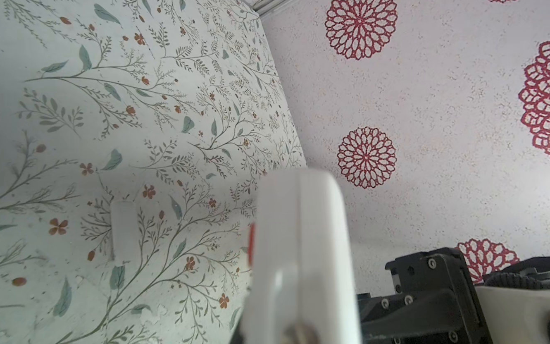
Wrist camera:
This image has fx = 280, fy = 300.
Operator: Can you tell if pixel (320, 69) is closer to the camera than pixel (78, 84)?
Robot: no
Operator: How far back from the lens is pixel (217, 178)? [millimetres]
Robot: It's about 450 millimeters away.
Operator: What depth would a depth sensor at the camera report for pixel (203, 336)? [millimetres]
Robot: Its depth is about 356 millimeters.
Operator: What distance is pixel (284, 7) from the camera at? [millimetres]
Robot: Roughly 848 millimeters from the viewpoint.
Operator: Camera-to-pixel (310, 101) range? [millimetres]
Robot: 854 millimeters.
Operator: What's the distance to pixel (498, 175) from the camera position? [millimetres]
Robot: About 668 millimeters.
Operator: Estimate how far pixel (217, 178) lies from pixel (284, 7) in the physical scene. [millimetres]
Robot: About 655 millimeters.
